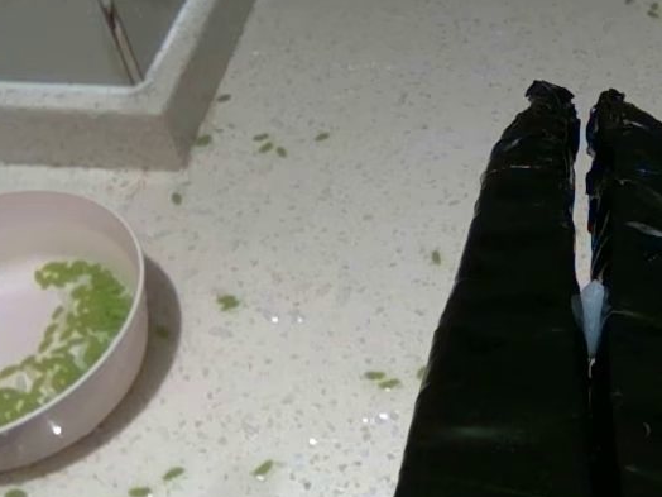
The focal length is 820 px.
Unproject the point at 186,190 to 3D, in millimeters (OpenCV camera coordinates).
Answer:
(-69, -30, 439)

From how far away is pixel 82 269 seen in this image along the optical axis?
39.6cm

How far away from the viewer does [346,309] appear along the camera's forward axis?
381mm

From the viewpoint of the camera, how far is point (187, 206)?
432 mm

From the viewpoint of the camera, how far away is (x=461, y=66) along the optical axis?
0.477 meters

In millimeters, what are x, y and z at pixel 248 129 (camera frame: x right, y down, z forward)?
(-41, -64, 463)

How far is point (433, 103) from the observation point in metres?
0.460

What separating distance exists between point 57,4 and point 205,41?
0.087 m

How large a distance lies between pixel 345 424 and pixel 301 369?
32mm

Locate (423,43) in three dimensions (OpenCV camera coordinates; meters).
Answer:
(0.058, -0.124, 0.495)

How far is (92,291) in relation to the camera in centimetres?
38.7

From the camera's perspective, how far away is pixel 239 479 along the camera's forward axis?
33.8 centimetres

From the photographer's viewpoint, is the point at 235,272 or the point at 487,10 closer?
the point at 235,272

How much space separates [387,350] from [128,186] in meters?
0.167

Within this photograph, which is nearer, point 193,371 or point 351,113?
point 193,371

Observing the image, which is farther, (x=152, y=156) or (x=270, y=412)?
(x=152, y=156)

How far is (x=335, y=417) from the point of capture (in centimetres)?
34.8

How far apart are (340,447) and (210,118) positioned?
0.210m

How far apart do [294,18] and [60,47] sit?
155mm

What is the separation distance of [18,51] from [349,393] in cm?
22.9

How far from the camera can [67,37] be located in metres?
0.413
